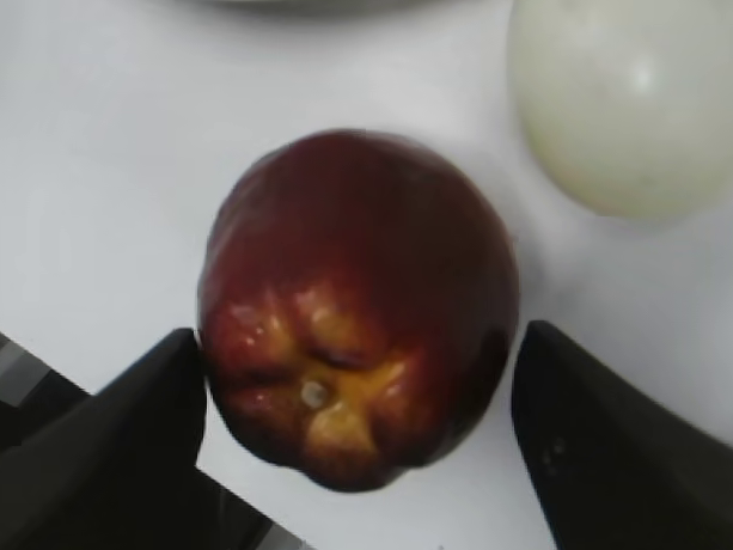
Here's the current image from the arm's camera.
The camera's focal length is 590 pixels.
> Find the distance between the apple at (354, 262) and the camera. Reply in plain English.
The depth is 96 mm.
> Next: depth of the surface at (476, 359) minus depth of the surface at (676, 432). Reply in plain English.
Around 23 mm deeper.
> I want to know how far the surface at (310, 356) is from the camera. Reply in plain English.
Around 96 mm.
> How far into the scene is the surface at (352, 518), counting from the camera? Reply in plain English.
Its depth is about 178 mm.
> Tell me if the surface at (352, 398) is nearer to the camera than 52 mm. Answer yes or no.
no
> Which object, the surface at (543, 392) or the surface at (151, 225), has more distance to the camera? Reply in plain English.
The surface at (151, 225), I'd say.
